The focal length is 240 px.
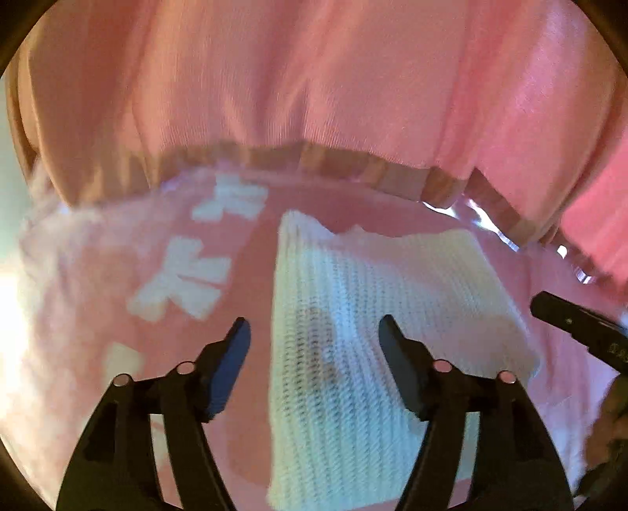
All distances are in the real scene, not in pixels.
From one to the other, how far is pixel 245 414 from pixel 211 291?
0.12 m

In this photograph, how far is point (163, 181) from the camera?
11.46 inches

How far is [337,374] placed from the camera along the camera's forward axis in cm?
12.7

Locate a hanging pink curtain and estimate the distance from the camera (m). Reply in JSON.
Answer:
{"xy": [314, 79], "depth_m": 0.221}

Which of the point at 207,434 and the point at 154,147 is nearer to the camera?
the point at 207,434

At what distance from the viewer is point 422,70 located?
0.653ft

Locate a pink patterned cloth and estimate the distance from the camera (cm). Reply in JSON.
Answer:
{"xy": [118, 275], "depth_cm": 20.0}

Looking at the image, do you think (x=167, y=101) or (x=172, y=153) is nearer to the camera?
(x=167, y=101)

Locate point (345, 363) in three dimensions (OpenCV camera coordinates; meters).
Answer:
(0.022, 0.063, 0.133)

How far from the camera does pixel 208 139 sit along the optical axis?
26.4 cm

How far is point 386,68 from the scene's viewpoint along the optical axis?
20.5cm

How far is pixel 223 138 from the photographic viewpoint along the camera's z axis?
270 millimetres

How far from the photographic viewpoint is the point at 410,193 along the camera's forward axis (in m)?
0.37

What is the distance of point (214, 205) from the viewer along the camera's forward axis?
29.2 centimetres

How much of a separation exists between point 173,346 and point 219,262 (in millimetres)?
101

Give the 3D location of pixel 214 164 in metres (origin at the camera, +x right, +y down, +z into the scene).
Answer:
(-0.136, -0.134, 0.311)

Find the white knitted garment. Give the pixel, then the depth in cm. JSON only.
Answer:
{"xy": [353, 315], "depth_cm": 15.8}

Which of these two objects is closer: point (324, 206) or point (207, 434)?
point (207, 434)

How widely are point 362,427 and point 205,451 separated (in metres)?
0.10

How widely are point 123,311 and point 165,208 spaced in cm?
15.1
